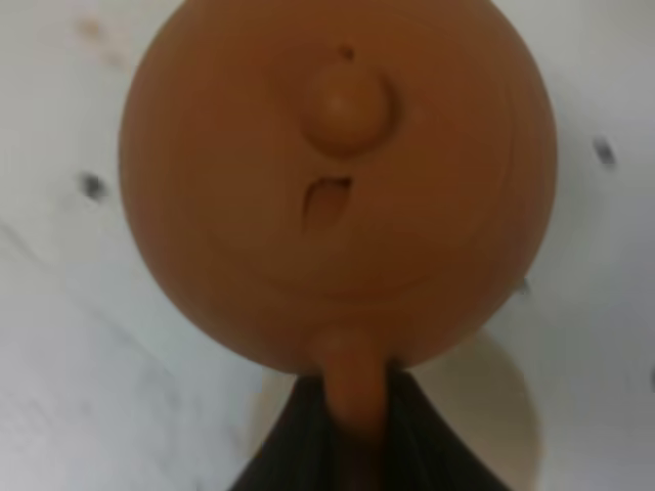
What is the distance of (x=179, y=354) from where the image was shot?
245 millimetres

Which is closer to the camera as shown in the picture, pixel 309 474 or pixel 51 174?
pixel 309 474

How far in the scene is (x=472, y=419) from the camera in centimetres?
24.7

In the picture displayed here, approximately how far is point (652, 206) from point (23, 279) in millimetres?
265

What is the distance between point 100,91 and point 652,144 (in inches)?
9.53

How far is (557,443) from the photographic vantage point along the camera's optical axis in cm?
24.8

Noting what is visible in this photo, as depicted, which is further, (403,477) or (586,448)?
(586,448)

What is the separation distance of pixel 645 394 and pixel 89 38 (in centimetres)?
27.7

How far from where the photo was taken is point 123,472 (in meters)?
0.23

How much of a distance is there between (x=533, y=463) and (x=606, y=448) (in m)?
0.03

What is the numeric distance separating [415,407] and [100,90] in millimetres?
218

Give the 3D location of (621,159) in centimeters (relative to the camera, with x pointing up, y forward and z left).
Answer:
(4.0, 27.5, -13.1)

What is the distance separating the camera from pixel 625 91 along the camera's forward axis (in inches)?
11.10

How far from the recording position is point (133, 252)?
0.25 metres

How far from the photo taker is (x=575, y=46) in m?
0.28

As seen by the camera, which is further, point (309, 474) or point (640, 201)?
point (640, 201)

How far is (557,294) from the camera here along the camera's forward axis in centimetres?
26.1

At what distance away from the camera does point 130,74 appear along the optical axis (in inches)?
10.48

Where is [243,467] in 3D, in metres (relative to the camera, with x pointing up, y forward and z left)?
(-0.084, 0.237, 0.031)

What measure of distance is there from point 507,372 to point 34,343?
7.39 inches

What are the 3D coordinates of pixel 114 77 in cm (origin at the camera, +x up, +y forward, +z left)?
(7.3, 26.5, 9.0)
